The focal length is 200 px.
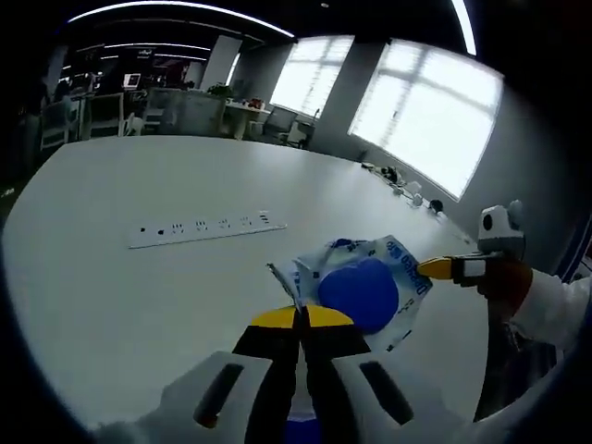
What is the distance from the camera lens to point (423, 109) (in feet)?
5.684

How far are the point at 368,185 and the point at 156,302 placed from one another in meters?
0.962

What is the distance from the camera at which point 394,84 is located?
1908mm

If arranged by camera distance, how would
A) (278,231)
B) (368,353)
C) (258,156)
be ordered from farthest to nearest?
(258,156) > (278,231) > (368,353)

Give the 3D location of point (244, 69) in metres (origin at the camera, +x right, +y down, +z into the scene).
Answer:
(-1.753, -4.587, 4.474)

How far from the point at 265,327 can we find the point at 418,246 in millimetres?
615

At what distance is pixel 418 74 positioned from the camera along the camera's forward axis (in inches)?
64.00

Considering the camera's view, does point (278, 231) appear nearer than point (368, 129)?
Yes

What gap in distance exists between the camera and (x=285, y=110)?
2.629 meters

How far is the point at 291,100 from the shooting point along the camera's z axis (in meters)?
3.340

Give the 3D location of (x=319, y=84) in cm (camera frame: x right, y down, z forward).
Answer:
(30.7, -236.3, 281.2)

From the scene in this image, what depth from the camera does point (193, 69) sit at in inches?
143.57

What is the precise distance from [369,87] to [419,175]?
1.419 metres

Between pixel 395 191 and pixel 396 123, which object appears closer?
pixel 395 191

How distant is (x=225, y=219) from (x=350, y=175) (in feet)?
2.526

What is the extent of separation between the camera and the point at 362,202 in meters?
0.679

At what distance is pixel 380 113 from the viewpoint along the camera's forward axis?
2.156 metres

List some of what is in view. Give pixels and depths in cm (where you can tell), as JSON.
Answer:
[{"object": "white table", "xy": [111, 305]}, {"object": "white power strip", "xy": [208, 228], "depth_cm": 29.6}]
